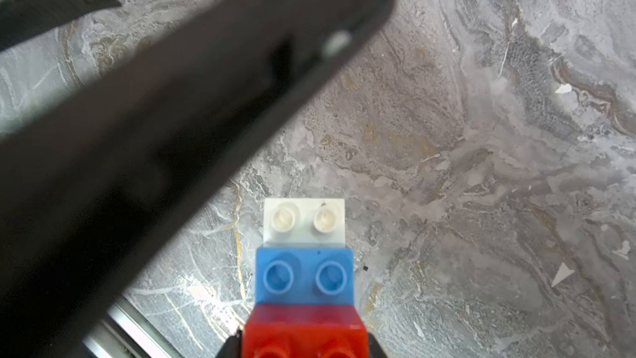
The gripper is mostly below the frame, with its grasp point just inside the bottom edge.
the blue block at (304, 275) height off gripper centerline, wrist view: up by 0.022 m
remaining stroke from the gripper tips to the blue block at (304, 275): 0.007 m
